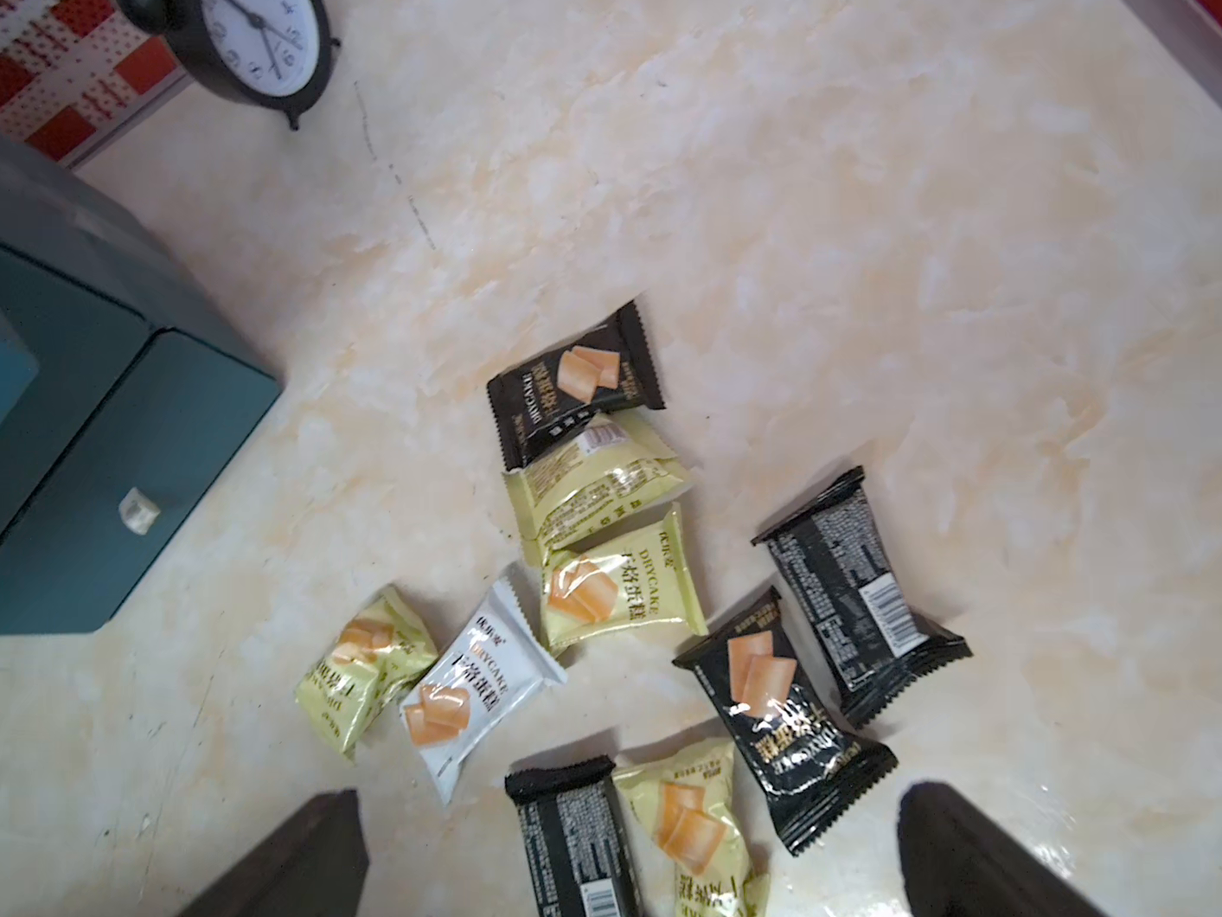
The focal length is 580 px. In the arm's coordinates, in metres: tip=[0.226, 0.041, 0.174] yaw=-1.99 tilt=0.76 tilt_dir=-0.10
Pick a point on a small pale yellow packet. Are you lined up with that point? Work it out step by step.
Small pale yellow packet: at (674, 791)
Spot straight below the gripper: (732, 736)
Offset right in the picture ≈ -0.022 m
Offset up in the picture ≈ -0.020 m
Picture right, in the arm's axes = (cos(yaw), sin(yaw)) = (cos(-1.99), sin(-1.99)) = (-0.407, -0.913)
Picture up, in the arm's axes = (-sin(yaw), cos(yaw)) = (0.913, -0.407)
Move = offset right × picture right + offset up × picture up = -0.022 × (-0.407, -0.913) + (-0.020) × (0.913, -0.407) = (-0.009, 0.028) m
Goal = tip + move = (0.226, 0.041) + (-0.009, 0.028) = (0.217, 0.069) m
Distance to move = √((-0.009)² + 0.028²) = 0.029 m
Lined up (within 0.02 m)? 0.029 ≥ 0.02, so no
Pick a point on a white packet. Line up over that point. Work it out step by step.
White packet: at (495, 662)
Spot straight below the gripper: (732, 736)
Offset right in the picture ≈ -0.108 m
Offset up in the picture ≈ 0.026 m
Picture right, in the arm's axes = (cos(yaw), sin(yaw)) = (cos(-1.99), sin(-1.99)) = (-0.407, -0.913)
Picture up, in the arm's axes = (-sin(yaw), cos(yaw)) = (0.913, -0.407)
Move = offset right × picture right + offset up × picture up = -0.108 × (-0.407, -0.913) + 0.026 × (0.913, -0.407) = (0.068, 0.088) m
Goal = tip + move = (0.226, 0.041) + (0.068, 0.088) = (0.294, 0.129) m
Distance to move = √(0.068² + 0.088²) = 0.111 m
Already lined up (within 0.02 m)? 0.111 ≥ 0.02, so no
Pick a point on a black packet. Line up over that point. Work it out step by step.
Black packet: at (887, 644)
Spot straight below the gripper: (732, 736)
Offset right in the picture ≈ 0.061 m
Offset up in the picture ≈ 0.034 m
Picture right, in the arm's axes = (cos(yaw), sin(yaw)) = (cos(-1.99), sin(-1.99)) = (-0.407, -0.913)
Picture up, in the arm's axes = (-sin(yaw), cos(yaw)) = (0.913, -0.407)
Move = offset right × picture right + offset up × picture up = 0.061 × (-0.407, -0.913) + 0.034 × (0.913, -0.407) = (0.006, -0.070) m
Goal = tip + move = (0.226, 0.041) + (0.006, -0.070) = (0.232, -0.029) m
Distance to move = √(0.006² + (-0.070)²) = 0.070 m
Already lined up (within 0.02 m)? 0.070 ≥ 0.02, so no
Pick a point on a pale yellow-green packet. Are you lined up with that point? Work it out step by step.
Pale yellow-green packet: at (380, 658)
Spot straight below the gripper: (732, 736)
Offset right in the picture ≈ -0.164 m
Offset up in the picture ≈ 0.027 m
Picture right, in the arm's axes = (cos(yaw), sin(yaw)) = (cos(-1.99), sin(-1.99)) = (-0.407, -0.913)
Picture up, in the arm's axes = (-sin(yaw), cos(yaw)) = (0.913, -0.407)
Move = offset right × picture right + offset up × picture up = -0.164 × (-0.407, -0.913) + 0.027 × (0.913, -0.407) = (0.091, 0.139) m
Goal = tip + move = (0.226, 0.041) + (0.091, 0.139) = (0.317, 0.180) m
Distance to move = √(0.091² + 0.139²) = 0.166 m
Lined up (within 0.02 m)? 0.166 ≥ 0.02, so no
